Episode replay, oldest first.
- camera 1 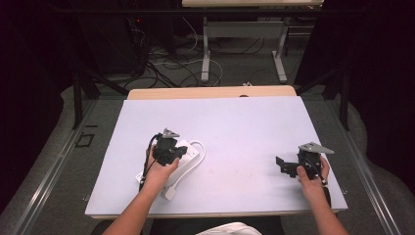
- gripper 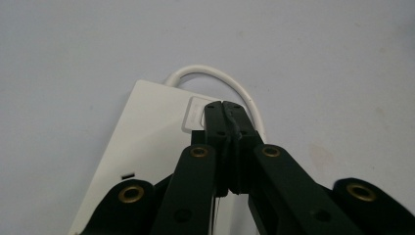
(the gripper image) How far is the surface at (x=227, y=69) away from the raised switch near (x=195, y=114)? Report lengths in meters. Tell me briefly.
Best guess: 0.08 m.
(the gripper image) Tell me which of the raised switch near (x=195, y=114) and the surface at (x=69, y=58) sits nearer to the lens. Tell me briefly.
The raised switch near (x=195, y=114).
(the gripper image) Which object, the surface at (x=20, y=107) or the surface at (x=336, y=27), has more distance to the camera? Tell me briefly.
The surface at (x=336, y=27) lies farther out.
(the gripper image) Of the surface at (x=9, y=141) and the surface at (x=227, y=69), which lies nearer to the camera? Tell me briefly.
Going with the surface at (x=9, y=141).
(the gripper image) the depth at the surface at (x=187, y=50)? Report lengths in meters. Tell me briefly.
Close to 0.21 m.
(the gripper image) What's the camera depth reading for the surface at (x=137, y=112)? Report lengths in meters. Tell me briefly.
About 0.15 m from the camera.
